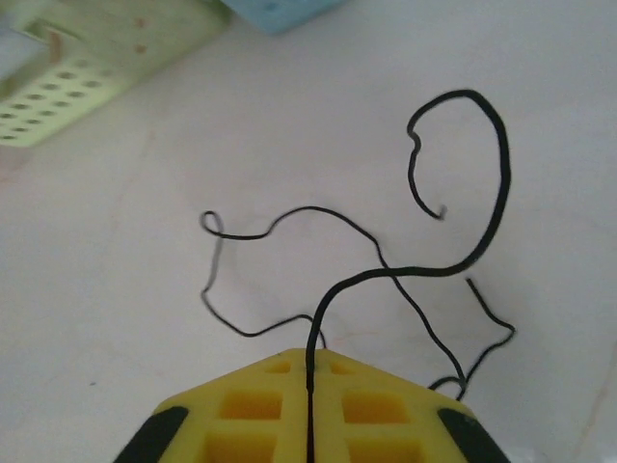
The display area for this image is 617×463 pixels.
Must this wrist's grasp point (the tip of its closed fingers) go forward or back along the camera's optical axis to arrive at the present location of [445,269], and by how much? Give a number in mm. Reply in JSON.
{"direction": "forward", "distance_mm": 67}

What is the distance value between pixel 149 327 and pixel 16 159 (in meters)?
0.180

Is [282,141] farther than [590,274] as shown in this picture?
Yes

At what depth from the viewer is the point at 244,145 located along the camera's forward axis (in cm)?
20.5

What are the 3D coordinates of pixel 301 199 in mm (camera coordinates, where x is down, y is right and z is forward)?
(-16, -3, 191)

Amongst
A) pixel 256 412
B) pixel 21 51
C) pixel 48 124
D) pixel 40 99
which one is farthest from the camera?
pixel 48 124

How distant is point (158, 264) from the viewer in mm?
230

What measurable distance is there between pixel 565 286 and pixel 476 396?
0.057 meters

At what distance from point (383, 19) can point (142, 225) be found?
0.178m

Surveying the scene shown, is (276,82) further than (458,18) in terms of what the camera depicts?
Yes

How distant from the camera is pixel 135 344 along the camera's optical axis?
23.9 centimetres

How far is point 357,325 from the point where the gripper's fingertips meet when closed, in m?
0.089

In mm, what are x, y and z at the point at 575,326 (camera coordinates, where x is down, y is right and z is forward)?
(36, 103, 144)

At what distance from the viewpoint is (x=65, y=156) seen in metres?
0.266

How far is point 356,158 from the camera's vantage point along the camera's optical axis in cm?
18.0

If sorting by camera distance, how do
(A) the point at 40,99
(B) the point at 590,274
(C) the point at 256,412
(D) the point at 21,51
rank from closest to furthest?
(C) the point at 256,412 → (B) the point at 590,274 → (D) the point at 21,51 → (A) the point at 40,99

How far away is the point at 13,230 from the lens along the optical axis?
0.291 m

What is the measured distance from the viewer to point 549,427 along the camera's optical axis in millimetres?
147

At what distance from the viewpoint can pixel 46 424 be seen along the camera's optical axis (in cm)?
27.5

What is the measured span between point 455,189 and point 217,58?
0.485 ft

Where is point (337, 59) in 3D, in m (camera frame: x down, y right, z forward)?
(-0.084, 0.015, 0.183)

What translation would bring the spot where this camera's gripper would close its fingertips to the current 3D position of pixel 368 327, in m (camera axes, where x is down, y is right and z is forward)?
(0.011, 0.028, 0.083)

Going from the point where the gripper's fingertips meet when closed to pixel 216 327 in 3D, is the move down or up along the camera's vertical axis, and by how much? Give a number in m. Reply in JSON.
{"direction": "down", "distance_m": 0.020}

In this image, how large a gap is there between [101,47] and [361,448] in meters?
0.213

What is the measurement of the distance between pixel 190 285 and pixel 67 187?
0.419 ft

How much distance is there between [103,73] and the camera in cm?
21.2
